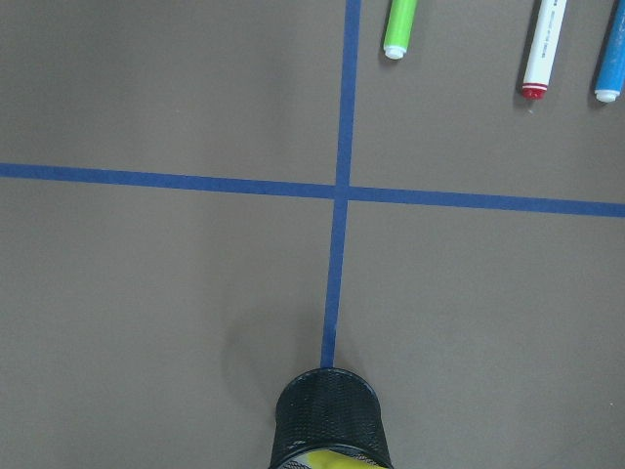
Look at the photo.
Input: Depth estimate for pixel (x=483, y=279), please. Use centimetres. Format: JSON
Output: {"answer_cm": 33.2}
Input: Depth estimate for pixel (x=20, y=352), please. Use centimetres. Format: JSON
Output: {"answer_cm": 35.2}
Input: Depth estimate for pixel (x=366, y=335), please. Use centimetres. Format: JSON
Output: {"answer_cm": 34.2}
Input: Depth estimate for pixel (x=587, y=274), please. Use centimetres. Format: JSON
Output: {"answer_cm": 32.9}
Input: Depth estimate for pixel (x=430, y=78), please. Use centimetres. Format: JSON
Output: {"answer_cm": 30.5}
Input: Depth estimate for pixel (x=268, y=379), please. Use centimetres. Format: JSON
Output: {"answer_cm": 35.1}
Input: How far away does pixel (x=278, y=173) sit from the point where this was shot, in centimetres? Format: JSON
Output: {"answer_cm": 31.9}
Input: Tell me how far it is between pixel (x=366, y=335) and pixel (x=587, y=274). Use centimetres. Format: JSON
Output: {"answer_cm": 16.7}
